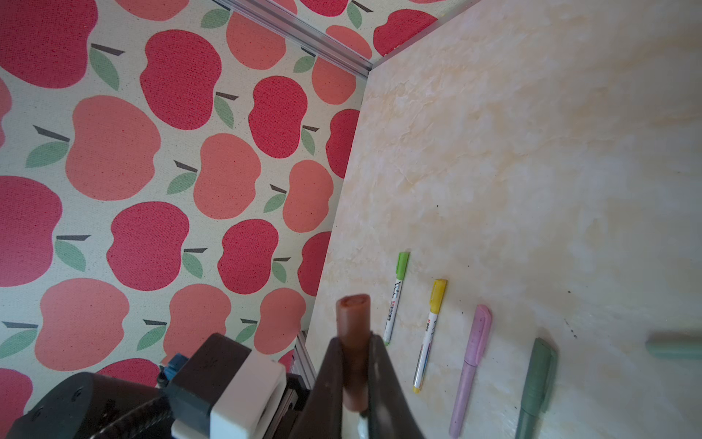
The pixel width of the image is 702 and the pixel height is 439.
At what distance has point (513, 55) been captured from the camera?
293mm

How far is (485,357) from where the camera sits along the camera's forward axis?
257mm

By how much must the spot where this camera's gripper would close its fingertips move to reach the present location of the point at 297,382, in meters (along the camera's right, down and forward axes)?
(-0.045, 0.079, 0.101)

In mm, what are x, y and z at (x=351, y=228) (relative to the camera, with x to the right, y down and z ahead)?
(-6, 42, 560)

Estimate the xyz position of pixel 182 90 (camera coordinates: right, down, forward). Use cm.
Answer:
(-36.7, -23.5, 52.0)

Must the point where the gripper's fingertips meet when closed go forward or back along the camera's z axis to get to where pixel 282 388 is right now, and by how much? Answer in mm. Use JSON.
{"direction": "forward", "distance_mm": 43}

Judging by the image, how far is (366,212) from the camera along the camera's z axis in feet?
1.698

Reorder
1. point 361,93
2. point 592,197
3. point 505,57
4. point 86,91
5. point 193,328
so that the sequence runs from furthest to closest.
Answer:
point 361,93 > point 193,328 > point 86,91 > point 505,57 > point 592,197

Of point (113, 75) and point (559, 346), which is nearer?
point (559, 346)

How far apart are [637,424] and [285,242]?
0.628 meters

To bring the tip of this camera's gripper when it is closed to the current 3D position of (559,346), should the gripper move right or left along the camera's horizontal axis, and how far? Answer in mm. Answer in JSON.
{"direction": "right", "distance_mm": 174}

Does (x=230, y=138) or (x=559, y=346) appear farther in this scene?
(x=230, y=138)

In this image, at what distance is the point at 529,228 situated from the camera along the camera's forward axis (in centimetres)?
24.4

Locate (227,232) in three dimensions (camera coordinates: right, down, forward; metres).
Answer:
(-0.309, 0.055, 0.596)

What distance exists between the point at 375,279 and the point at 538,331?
26.2 cm

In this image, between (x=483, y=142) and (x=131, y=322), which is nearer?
(x=483, y=142)

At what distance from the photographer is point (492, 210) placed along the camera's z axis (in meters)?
0.281

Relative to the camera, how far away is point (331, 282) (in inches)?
23.63

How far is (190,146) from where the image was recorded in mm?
538

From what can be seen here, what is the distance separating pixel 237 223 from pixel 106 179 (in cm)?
25.1

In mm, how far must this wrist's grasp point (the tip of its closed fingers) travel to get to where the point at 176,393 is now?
88

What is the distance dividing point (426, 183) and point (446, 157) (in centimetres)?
4.6

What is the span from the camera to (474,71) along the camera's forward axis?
34.1 centimetres

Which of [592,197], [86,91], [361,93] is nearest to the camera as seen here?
[592,197]

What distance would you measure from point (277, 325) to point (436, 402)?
51.2 cm

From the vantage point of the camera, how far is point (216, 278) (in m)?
0.597

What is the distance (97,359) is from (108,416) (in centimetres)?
57.7
